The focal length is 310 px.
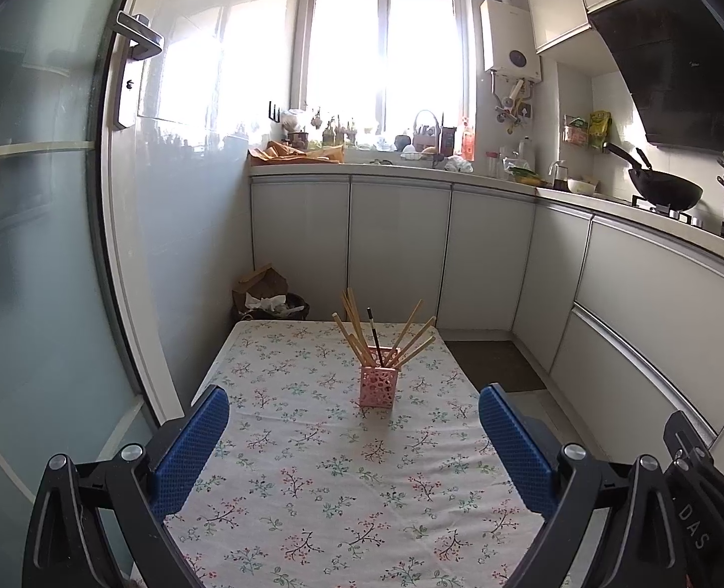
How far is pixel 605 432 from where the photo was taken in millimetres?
649

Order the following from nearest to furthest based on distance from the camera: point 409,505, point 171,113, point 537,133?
point 409,505 → point 171,113 → point 537,133

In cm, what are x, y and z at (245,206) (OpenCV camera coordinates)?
(-44.8, -33.9, 109.4)

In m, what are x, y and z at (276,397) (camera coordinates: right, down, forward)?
(-0.175, 0.210, 0.587)

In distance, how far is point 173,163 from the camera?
0.574m

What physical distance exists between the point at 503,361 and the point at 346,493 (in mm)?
1111

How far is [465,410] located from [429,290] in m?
0.772

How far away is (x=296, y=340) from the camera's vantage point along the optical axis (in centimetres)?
79.6

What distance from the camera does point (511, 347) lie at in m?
1.373

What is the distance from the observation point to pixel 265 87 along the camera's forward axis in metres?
1.112

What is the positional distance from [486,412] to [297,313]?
95.6 cm

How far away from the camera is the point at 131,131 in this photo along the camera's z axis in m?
0.285

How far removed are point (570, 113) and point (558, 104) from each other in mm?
89

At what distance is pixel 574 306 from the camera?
90.7 cm

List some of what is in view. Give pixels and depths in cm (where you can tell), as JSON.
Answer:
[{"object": "floral tablecloth", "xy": [316, 476], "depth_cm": 41.8}, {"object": "glass door", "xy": [32, 276]}, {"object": "pink lattice utensil holder", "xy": [378, 387], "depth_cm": 56.3}]

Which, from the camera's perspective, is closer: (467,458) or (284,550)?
(284,550)

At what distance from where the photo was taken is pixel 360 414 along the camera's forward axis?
1.846ft

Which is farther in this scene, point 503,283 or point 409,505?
point 503,283
